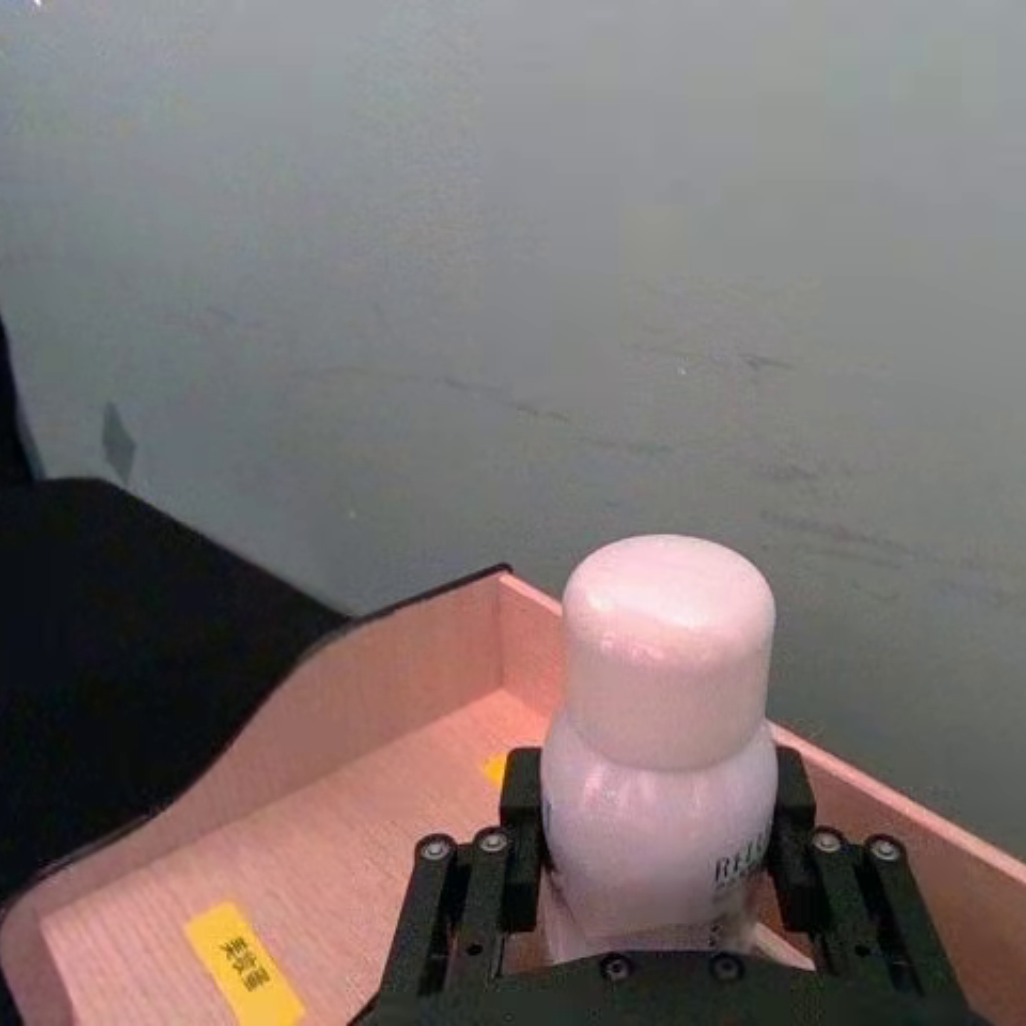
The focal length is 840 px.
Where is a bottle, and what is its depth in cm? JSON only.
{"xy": [659, 753], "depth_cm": 12.8}
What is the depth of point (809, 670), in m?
0.34
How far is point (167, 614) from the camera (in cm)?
56.0
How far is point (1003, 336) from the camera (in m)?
0.26
